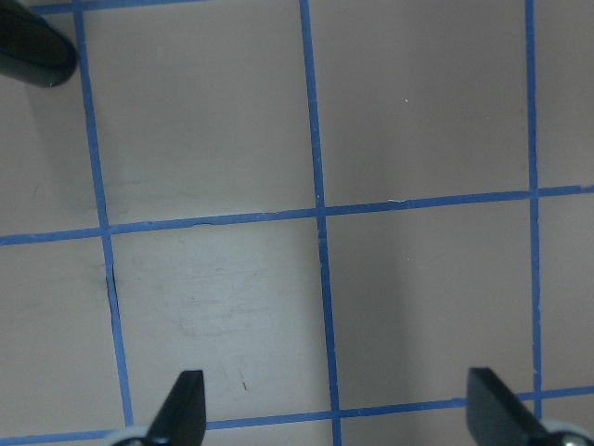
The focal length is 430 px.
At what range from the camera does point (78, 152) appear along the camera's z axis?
0.468 m

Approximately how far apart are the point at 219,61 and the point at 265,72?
0.167 ft

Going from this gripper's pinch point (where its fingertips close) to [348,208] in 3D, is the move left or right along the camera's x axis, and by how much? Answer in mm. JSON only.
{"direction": "right", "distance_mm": 41}

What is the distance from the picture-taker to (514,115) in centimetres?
47.3

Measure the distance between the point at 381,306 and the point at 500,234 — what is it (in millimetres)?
157

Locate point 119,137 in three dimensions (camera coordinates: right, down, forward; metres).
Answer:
(-0.198, -0.093, 0.467)

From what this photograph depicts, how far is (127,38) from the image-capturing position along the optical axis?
1.499 ft

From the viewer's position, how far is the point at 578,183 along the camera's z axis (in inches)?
18.94

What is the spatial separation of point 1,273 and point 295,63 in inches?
15.80

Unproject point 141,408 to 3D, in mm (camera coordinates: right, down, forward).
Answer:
(-185, 216, 498)

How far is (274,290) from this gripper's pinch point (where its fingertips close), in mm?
330

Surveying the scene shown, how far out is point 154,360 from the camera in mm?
492

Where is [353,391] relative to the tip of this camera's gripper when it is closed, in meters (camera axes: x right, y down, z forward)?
(0.049, 0.139, 0.340)

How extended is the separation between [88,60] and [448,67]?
1.273ft

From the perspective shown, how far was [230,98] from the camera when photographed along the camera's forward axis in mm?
465

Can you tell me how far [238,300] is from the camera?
0.487 metres

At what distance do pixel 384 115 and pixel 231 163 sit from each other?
17.6 centimetres

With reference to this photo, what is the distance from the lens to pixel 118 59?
0.459 meters

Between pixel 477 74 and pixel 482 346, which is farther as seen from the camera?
pixel 482 346

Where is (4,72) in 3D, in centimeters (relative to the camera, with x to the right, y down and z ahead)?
(-26.3, -13.2, 37.8)

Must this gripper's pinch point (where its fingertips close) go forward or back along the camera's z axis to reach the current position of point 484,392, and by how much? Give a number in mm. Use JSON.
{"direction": "back", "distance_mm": 28}

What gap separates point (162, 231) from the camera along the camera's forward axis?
478mm

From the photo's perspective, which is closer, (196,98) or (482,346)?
(196,98)

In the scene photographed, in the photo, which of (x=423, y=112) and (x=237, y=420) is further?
(x=237, y=420)

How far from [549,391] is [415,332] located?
17.8cm
